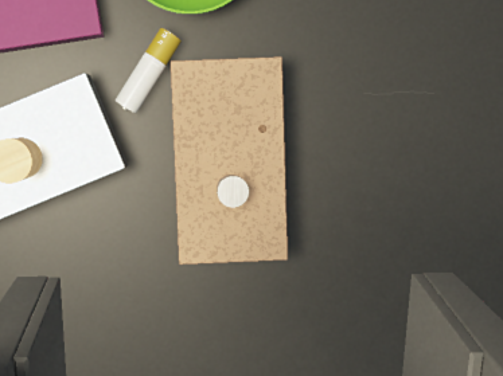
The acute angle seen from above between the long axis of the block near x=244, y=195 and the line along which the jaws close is 88°.
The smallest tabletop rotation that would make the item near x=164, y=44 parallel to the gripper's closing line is 57°.
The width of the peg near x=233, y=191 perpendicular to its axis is 0.017 m.
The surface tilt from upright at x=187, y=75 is 90°.
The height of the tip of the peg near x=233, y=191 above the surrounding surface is 0.013 m.
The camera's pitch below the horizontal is 82°.
